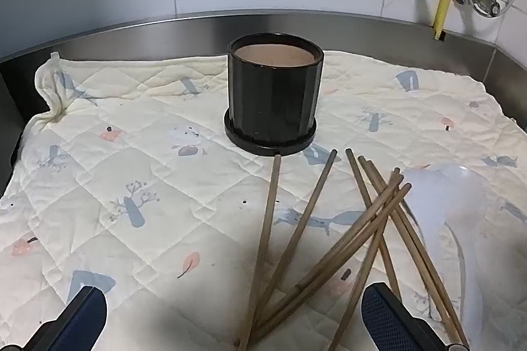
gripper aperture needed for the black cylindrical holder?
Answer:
Roughly 9.6 centimeters.
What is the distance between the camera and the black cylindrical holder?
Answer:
Approximately 27.3 centimeters.
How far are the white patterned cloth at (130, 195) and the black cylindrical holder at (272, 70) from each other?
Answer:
approx 19.1 centimeters
